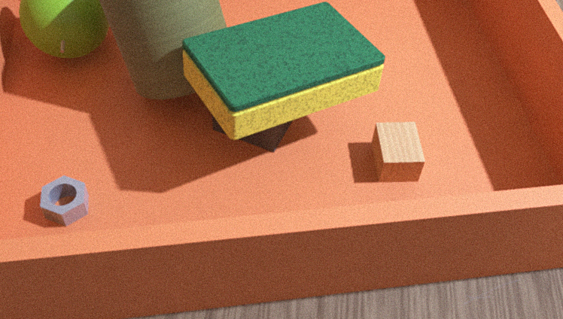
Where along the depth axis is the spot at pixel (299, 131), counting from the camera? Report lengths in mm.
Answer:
455 millimeters
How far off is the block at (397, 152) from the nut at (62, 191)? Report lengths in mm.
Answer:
215 millimeters
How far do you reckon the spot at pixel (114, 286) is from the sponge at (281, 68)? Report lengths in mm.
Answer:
157 millimeters
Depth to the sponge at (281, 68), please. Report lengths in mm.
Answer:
386 millimeters
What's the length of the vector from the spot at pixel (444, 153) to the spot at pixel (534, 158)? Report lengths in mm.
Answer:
64 millimeters
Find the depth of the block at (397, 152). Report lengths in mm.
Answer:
419 millimeters
